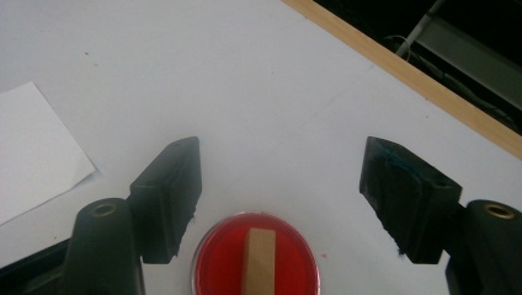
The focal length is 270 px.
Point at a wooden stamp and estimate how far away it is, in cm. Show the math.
Position in the image: (260, 261)
Endpoints: (244, 261), (274, 262)
Apparent span = sqrt((274 - 244)^2 + (262 - 261)^2) = 30 px
Physical span ≈ 1.6 cm
Depth = focal length * physical span / apparent span = 270 * 1.6 / 30 = 14.4 cm
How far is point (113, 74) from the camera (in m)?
0.24
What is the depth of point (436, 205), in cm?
6.8
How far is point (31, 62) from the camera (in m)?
0.23
